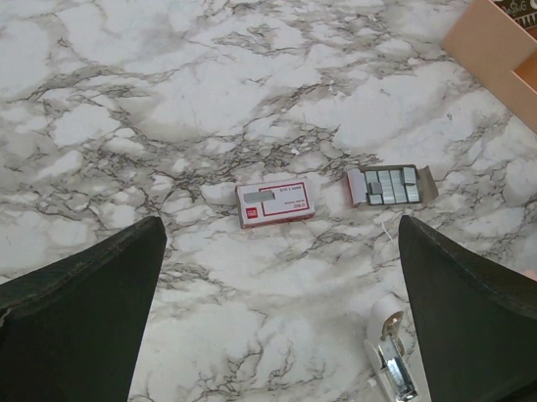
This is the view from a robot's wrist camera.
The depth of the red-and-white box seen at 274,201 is 39 centimeters.
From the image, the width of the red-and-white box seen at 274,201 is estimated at 4 centimeters.
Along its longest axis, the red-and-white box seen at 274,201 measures 7 centimeters.
